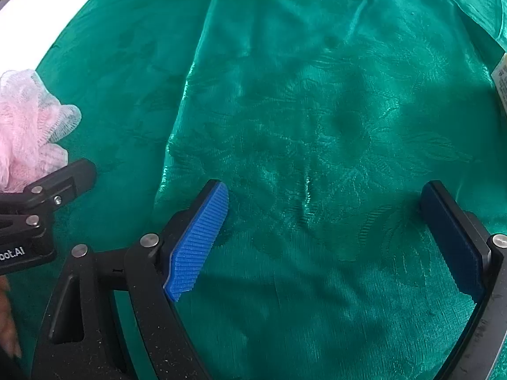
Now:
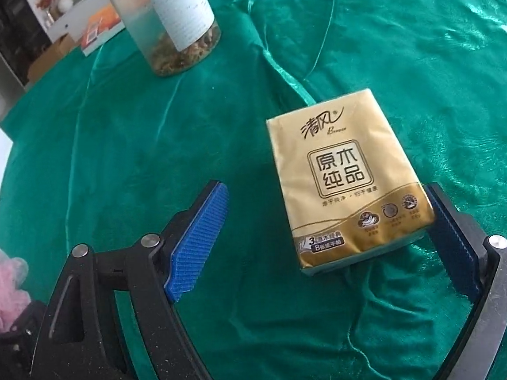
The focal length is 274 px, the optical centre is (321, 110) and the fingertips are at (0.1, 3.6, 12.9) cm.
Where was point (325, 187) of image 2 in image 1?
out of view
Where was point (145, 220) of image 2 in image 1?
[345, 99]
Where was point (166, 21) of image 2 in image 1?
out of view
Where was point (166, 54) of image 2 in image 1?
out of view
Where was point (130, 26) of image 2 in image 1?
out of view
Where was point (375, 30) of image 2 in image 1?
out of view
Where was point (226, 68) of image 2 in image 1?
[421, 3]
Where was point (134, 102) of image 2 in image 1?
out of view
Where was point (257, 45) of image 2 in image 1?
out of view
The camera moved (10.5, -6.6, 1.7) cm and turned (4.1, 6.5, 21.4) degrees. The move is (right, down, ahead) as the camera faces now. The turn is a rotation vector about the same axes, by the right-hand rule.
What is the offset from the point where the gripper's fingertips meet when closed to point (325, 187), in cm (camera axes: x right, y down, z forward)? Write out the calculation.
In image 1: out of view, so can't triangulate
Depth ~ 10.5 cm
Right of the camera = (x - centre x) * depth / focal length = (325 - 321) * 10.5 / 274 = 0.2 cm
Down from the camera = (y - centre y) * depth / focal length = (187 - 110) * 10.5 / 274 = 3.0 cm
From the fingertips = (right, down, depth) - fingertips = (0.2, 3.0, 10.5) - (0.1, 3.6, 12.9) = (0.1, -0.6, -2.4) cm
Would the fingertips close on that exact spot? maybe
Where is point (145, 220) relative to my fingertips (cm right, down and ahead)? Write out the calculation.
In image 1: (345, 99)
Lens distortion: too large to triangulate
Depth ~ 13.6 cm
Right of the camera ~ -11.0 cm
Down from the camera ~ 6.9 cm
From the fingertips = (right, down, depth) - fingertips = (-11.0, 6.9, 13.6) - (0.1, 3.6, 12.9) = (-11.1, 3.3, 0.7) cm
Would the fingertips close on that exact spot? no
